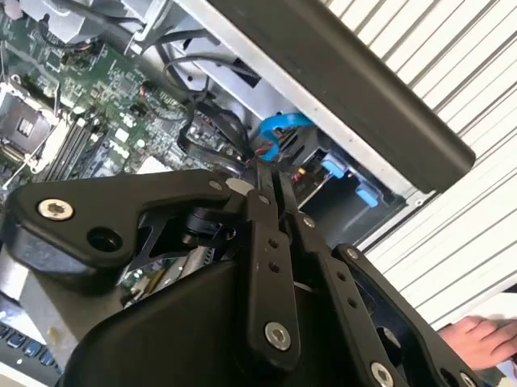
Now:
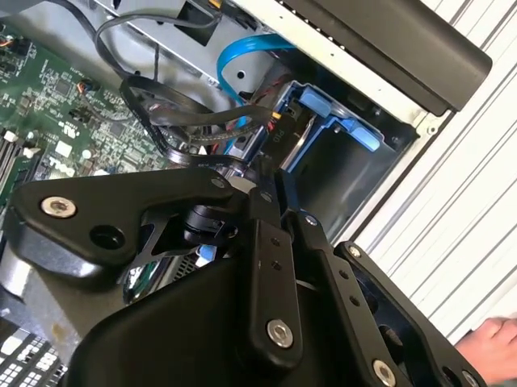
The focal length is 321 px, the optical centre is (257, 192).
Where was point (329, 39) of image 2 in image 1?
[350, 128]
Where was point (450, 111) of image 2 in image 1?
[435, 191]
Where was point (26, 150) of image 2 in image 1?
[93, 135]
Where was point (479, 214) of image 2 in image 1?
[471, 237]
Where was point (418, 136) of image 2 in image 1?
[407, 205]
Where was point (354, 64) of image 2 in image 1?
[365, 148]
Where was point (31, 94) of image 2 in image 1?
[99, 87]
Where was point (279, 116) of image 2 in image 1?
[304, 172]
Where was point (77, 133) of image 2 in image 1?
[134, 124]
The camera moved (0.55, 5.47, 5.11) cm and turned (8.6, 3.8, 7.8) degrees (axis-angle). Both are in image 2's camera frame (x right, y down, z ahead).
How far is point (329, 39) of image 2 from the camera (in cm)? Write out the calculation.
Match in image 1: (350, 128)
Lens distortion: small
Without the rotation = (350, 128) rotated by (-8.6, -3.8, -7.8) degrees = (320, 167)
Parallax in y = 167 − 39 = 128 px
Pixels from centre = 167 − 192 = -25 px
Depth = (focal length × move down − pixels from centre × move ahead) / parallax = (321 × 5.47 − (-25) × 5.11) / 128 = (1755.87 − (-127.75)) / 128 = 1883.62 / 128 = 14.7 cm
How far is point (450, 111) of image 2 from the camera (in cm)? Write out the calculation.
Match in image 1: (435, 191)
Lens distortion: small
Without the rotation = (435, 191) rotated by (-8.6, -3.8, -7.8) degrees = (410, 216)
Parallax in y = 216 − 111 = 105 px
Pixels from centre = 216 − 192 = 24 px
Depth = (focal length × move down − pixels from centre × move ahead) / parallax = (321 × 5.47 − 24 × 5.11) / 105 = (1755.87 − 122.64) / 105 = 1633.23 / 105 = 15.6 cm
